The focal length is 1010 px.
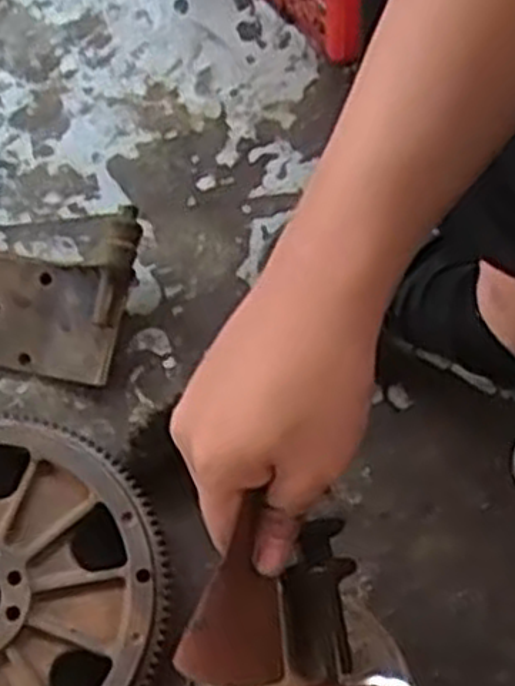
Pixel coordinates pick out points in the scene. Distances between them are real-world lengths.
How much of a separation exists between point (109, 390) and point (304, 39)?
0.380 m

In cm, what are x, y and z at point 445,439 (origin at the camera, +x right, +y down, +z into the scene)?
(16.1, 8.3, 85.7)

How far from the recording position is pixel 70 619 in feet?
2.605

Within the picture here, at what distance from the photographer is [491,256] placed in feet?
2.459

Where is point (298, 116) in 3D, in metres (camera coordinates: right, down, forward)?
(0.039, -0.211, 0.974)

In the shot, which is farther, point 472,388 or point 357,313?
point 472,388

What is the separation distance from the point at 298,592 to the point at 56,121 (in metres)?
0.631

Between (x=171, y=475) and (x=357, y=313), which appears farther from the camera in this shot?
(x=171, y=475)

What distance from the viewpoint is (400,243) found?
41.2 cm

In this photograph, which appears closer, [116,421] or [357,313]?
[357,313]

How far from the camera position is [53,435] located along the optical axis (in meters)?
0.849

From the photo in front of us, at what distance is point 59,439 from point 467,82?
1.762 feet

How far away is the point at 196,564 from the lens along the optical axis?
31.95 inches

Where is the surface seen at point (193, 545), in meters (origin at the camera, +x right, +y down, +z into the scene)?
(-0.053, 0.167, 0.815)

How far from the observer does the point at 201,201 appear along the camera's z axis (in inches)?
37.87

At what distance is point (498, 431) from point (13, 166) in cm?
51.8

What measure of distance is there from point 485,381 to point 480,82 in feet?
1.526

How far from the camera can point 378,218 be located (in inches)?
16.00

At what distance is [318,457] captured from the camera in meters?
0.414

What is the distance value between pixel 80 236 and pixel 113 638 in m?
0.383

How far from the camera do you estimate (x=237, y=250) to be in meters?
0.946
